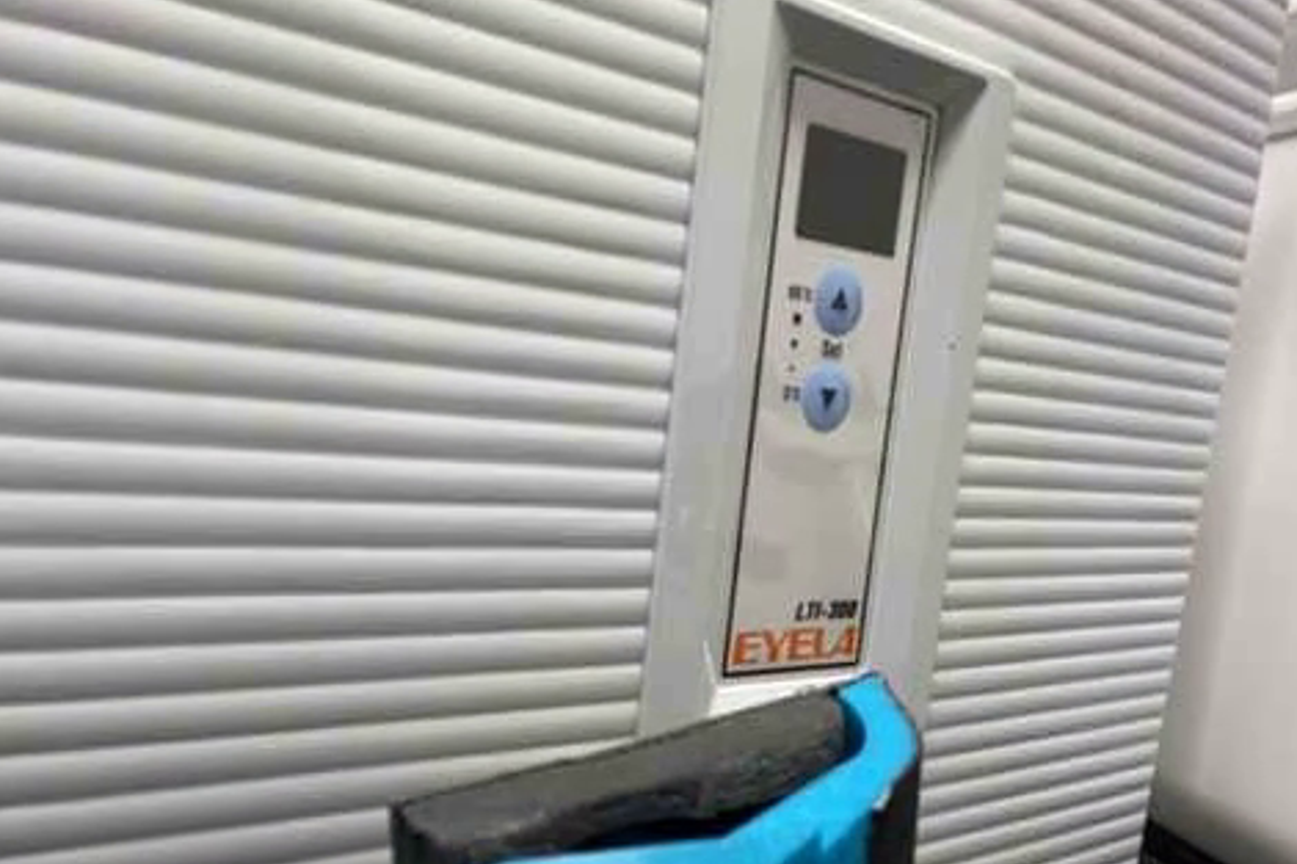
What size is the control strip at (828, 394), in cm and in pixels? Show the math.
Actual size ≈ 11.1 cm
Opposite edges: (798, 668), (862, 90)
Size in pixels = √((862 - 798)² + (668 - 90)²) = 582 px
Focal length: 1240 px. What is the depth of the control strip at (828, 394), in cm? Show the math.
Depth = focal length × actual size / size in pixels = 1240 × 11.1 / 582 = 23.6 cm
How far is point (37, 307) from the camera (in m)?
0.158
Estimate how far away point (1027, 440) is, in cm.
27.9
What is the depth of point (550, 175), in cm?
19.7
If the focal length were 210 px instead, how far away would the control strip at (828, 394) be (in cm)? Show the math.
Depth = focal length × actual size / size in pixels = 210 × 11.1 / 582 = 4.0 cm
